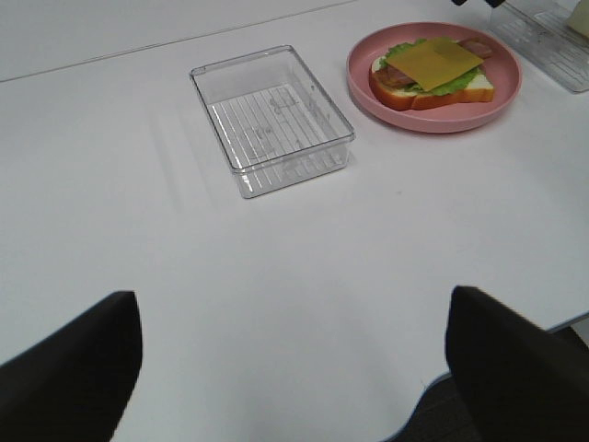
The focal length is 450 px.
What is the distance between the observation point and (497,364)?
9.7cm

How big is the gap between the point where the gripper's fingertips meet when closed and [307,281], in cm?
29.0

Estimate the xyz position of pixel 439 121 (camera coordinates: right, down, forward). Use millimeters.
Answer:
(162, -88, 504)

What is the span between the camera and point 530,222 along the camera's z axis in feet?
1.444

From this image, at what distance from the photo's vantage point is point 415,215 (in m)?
0.451

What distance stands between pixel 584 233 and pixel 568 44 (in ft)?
0.826

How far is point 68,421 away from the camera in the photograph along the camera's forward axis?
0.276 ft

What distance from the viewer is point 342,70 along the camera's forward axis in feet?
2.032

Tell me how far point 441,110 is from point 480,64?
0.327 ft

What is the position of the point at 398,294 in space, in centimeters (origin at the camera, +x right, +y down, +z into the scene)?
(9.2, 8.1, 39.5)

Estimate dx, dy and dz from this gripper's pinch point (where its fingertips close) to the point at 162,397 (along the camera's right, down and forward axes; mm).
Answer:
(-99, 117, 227)

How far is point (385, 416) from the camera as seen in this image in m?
0.332

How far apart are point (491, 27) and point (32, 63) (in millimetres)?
663

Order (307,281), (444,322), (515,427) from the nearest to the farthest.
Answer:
(515,427)
(444,322)
(307,281)

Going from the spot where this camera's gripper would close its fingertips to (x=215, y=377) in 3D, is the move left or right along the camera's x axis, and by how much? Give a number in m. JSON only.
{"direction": "left", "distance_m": 0.060}

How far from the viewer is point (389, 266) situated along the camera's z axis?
415 millimetres

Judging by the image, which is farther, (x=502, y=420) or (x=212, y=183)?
(x=212, y=183)

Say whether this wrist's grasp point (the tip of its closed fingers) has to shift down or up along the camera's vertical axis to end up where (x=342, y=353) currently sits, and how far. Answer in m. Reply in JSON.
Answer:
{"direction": "down", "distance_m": 0.090}

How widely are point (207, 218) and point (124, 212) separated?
0.289ft

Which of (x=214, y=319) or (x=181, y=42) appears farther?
(x=181, y=42)

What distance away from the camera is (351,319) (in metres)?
0.383

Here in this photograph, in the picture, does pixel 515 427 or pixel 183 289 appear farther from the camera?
pixel 183 289

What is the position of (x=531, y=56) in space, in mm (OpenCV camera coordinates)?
(316, -191, 606)

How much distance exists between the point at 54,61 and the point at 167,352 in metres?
0.499

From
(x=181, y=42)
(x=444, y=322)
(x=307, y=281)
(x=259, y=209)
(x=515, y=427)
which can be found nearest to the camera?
(x=515, y=427)

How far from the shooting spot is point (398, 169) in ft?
1.619

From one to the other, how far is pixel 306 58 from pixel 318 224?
29.5 centimetres
